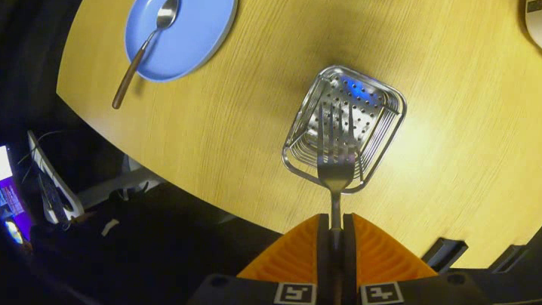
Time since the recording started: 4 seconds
Q1. What is the depth value of pixel 339,243? A rough figure will do.
A1. 110 mm

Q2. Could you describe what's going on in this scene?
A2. A gripper with orange fingers is holding a fork over a small metal basket on a light wooden table. A blue plate with a spoon on it sits nearby, and the area beyond the table is dark.

Q3. At what distance from the camera does the blue plate near 200,17 appear? A rough figure will do.
A3. 286 mm

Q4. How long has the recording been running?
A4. 4 seconds.

Q5. Which is nearer in depth, pixel 353,265 or the spoon near 146,45?
A5. Pixel 353,265

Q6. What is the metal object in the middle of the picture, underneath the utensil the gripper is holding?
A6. It's a small rectangular metal basket or caddy with holes in its base.

Q7. Measure how far pixel 272,280 and the spoon near 146,45 are from each other. A rough figure will do.
A7. 379 mm

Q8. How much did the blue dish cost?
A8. I can't tell its price from a photo.

